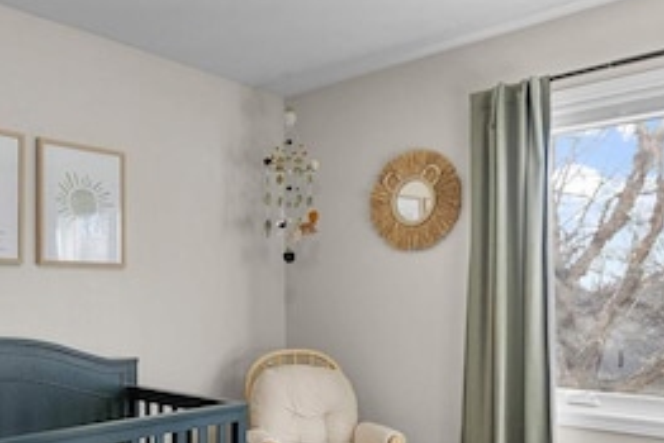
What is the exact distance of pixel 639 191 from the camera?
3.06 meters

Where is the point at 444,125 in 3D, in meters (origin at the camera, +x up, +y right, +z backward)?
(0.43, 0.50, -3.46)

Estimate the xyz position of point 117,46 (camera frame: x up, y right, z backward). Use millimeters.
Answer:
(787, -996, -3224)

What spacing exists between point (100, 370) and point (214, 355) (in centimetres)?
77

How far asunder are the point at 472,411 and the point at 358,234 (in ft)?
3.57

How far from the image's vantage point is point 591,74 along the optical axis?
307 centimetres

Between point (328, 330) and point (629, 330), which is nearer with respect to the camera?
point (629, 330)

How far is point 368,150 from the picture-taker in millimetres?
3703

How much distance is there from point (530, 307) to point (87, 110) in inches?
81.8

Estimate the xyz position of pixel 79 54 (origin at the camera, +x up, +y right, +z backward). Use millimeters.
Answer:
(721, -1116, -3053)

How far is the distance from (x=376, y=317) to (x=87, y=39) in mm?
1906

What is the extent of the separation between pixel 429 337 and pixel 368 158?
972 mm

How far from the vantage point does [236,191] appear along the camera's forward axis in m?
3.77

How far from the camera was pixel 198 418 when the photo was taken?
7.81 feet

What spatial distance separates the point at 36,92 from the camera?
2.86 metres

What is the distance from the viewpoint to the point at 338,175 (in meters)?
3.81

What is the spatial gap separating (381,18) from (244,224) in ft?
4.13

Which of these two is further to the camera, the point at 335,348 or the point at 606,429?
the point at 335,348

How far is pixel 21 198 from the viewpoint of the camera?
2.73 m

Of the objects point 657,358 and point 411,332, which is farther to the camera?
point 411,332

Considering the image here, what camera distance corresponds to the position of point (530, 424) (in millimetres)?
2907
